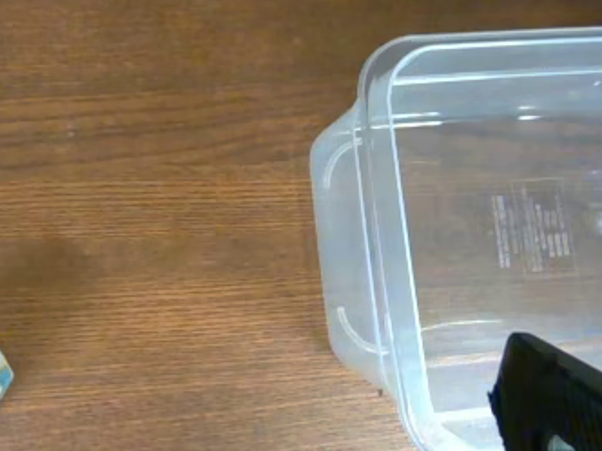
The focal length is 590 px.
What distance lies between the container at (548, 198) and the tips of the gripper? Use inches. Roughly is fine. Leave out the unit. -> 10
